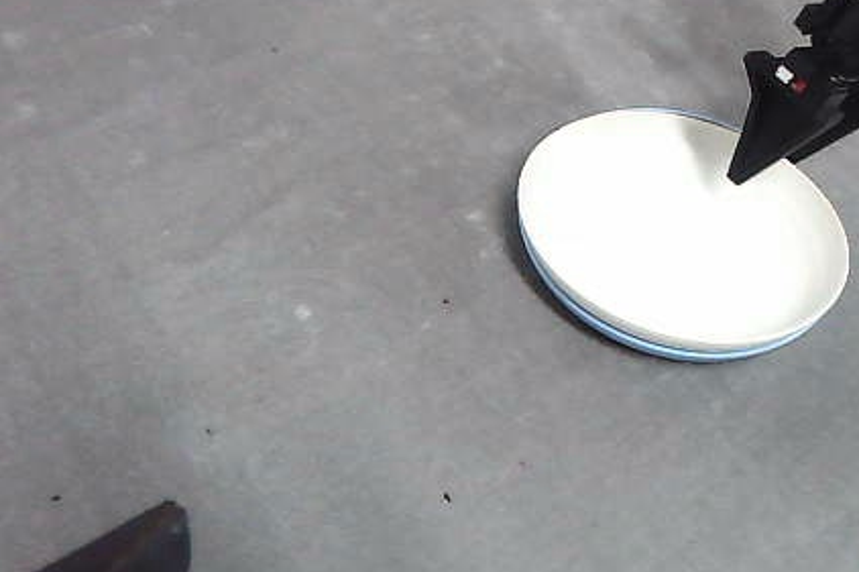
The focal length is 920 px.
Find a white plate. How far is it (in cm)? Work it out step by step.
Pixel: (684, 263)
Opposite edges: (530, 155), (820, 316)
Size in pixels = sqrt((820 - 530)**2 + (316 - 155)**2) = 332 px
Actual size ~ 19.9 cm
Distance = focal length * actual size / size in pixels = 920 * 19.9 / 332 = 55.1 cm
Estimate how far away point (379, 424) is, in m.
0.48
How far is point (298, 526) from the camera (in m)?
0.44
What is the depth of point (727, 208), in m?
0.59
